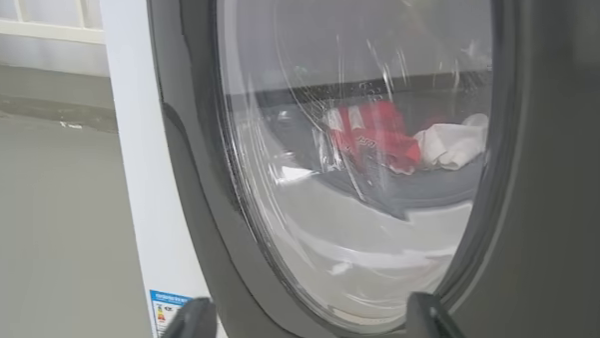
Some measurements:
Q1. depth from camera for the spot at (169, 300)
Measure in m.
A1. About 0.580 meters

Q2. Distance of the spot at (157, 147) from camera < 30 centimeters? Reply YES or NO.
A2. NO

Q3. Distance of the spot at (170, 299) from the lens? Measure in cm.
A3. About 58.1 centimeters

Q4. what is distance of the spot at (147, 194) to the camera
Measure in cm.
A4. About 52.9 centimeters

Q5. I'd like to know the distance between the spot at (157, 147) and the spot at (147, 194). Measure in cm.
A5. About 5.8 centimeters

